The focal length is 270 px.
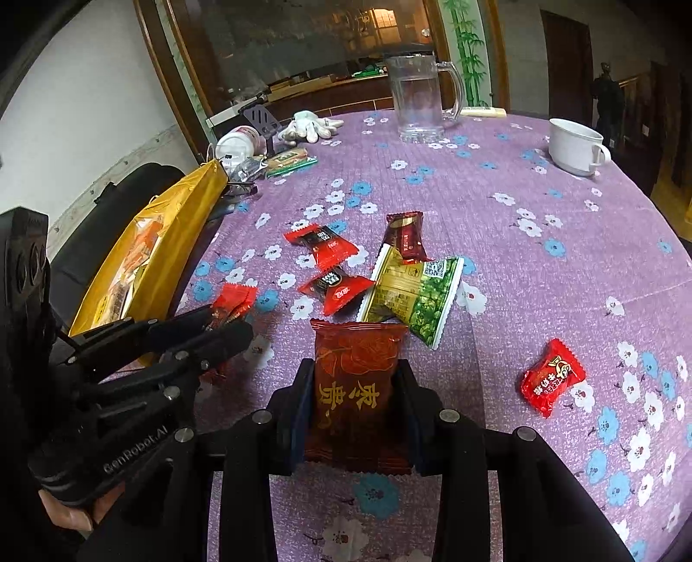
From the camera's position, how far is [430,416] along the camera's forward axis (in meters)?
0.078

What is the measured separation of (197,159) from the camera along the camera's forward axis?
1.369 m

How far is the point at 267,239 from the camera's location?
0.257 m

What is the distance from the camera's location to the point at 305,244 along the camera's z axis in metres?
0.229

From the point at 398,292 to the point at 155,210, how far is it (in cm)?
46.3

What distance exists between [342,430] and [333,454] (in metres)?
0.012

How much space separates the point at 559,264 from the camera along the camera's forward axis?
0.530ft

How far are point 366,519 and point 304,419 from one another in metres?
0.067

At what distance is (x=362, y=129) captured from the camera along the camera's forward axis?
45.4cm

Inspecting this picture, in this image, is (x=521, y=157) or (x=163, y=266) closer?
(x=163, y=266)

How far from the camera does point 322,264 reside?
211mm

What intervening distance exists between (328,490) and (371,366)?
7.1cm

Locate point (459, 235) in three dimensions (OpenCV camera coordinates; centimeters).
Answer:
(8.9, -5.1, 20.5)

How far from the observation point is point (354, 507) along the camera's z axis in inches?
3.88

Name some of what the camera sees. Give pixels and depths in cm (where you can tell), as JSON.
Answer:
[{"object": "dark red snack packet", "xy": [355, 381], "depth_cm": 10.1}, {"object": "small red candy", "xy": [552, 376], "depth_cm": 10.2}, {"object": "chair", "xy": [113, 221]}, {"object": "maroon packet", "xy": [405, 236], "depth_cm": 19.4}]

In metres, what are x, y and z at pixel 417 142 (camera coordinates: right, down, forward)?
(0.103, -0.246, 0.364)

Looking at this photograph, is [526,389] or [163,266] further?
[163,266]

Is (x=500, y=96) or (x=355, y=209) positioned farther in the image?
(x=500, y=96)
